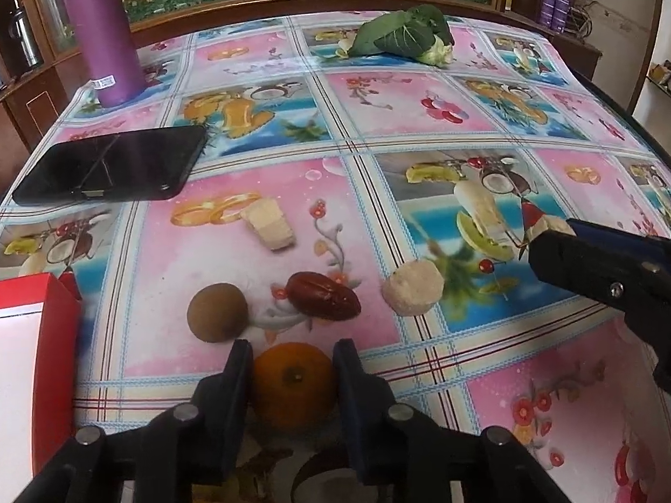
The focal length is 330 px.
**For a 5.2 cm opening, is the brown round fruit at <216, 314> narrow enough?**
Yes

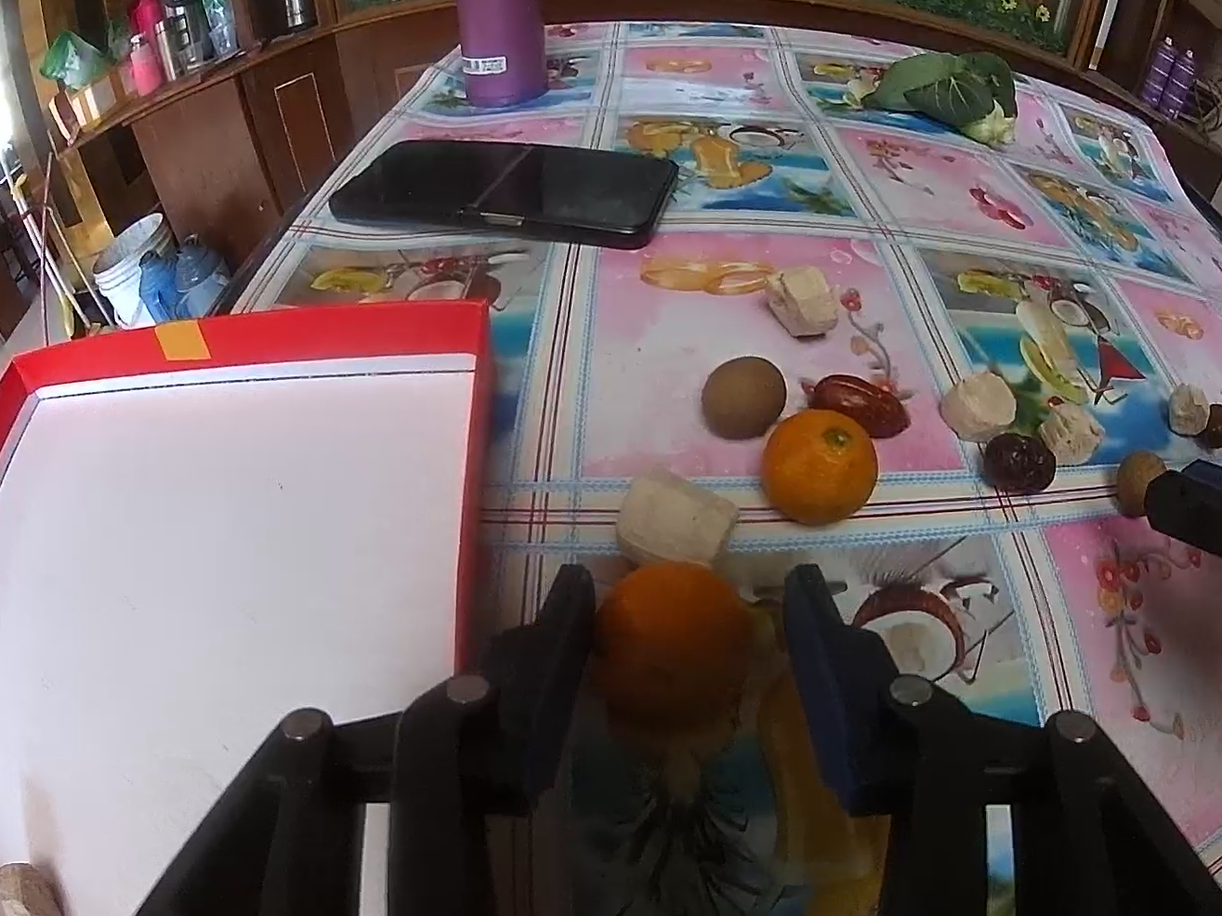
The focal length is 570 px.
**For a 2 cm opening, is the small round orange tangerine at <821, 465> narrow enough?**
No

